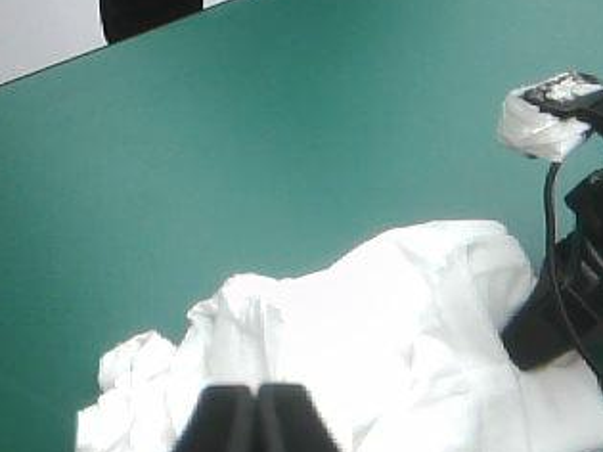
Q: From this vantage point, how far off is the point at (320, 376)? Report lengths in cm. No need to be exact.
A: 49 cm
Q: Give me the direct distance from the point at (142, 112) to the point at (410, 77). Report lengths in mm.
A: 180 mm
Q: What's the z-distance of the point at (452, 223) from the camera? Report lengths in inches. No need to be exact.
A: 22 in
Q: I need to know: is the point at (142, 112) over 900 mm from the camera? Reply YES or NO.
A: NO
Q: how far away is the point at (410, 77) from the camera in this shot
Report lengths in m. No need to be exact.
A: 0.63 m
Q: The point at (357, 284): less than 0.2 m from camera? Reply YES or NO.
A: NO
